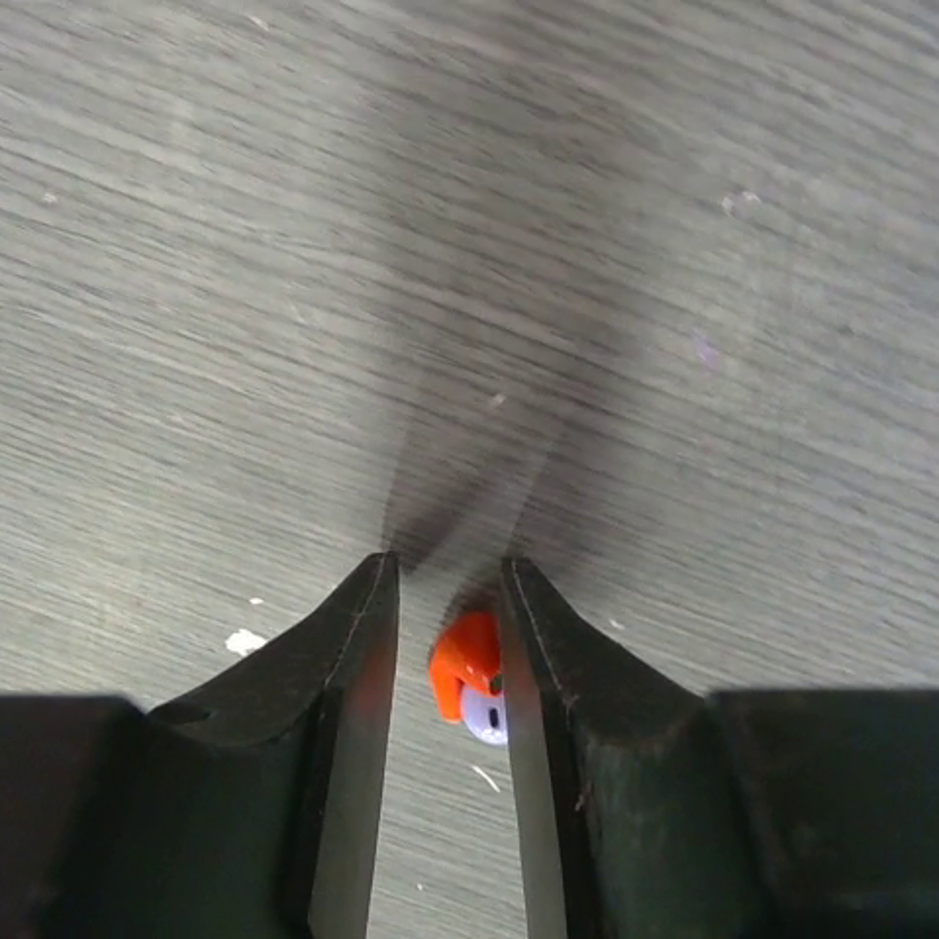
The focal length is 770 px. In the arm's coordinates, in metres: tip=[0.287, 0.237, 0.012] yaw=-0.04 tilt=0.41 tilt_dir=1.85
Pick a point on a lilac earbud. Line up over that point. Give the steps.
Lilac earbud: pixel (483, 710)
Spot straight below the gripper: (448, 566)
Gap right in the picture ≈ 0.008 m
Gap up in the picture ≈ -0.026 m
Picture right, in the arm's axes = (cos(yaw), sin(yaw)) = (cos(-0.04), sin(-0.04)) = (0.999, -0.040)
Picture up, in the arm's axes = (-sin(yaw), cos(yaw)) = (0.040, 0.999)
Move = gap right × picture right + gap up × picture up = 0.008 × (0.999, -0.040) + (-0.026) × (0.040, 0.999) = (0.007, -0.026) m
Goal = tip + move = (0.287, 0.237) + (0.007, -0.026) = (0.294, 0.211) m
Length of the move = √(0.007² + (-0.026)²) = 0.027 m
Already lined up (within 0.02 m)? 0.027 ≥ 0.02, so no
